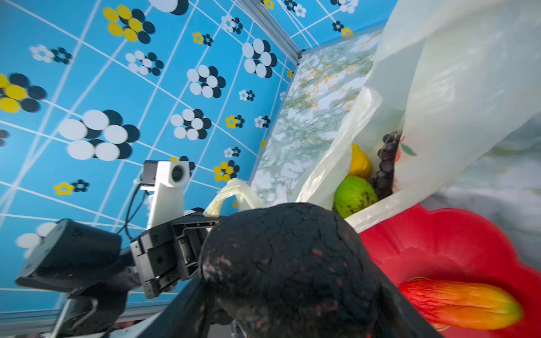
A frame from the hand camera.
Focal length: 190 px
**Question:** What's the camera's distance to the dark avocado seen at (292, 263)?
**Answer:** Estimated at 6.8 cm.

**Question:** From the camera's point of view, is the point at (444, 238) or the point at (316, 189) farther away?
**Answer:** The more distant is the point at (444, 238).

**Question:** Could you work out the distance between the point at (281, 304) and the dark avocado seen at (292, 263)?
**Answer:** Roughly 1.2 cm in a straight line.

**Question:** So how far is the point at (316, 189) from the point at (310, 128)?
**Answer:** Around 39.0 cm.

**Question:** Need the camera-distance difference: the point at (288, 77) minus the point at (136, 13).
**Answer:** The point at (288, 77) sits 32.7 cm further back.

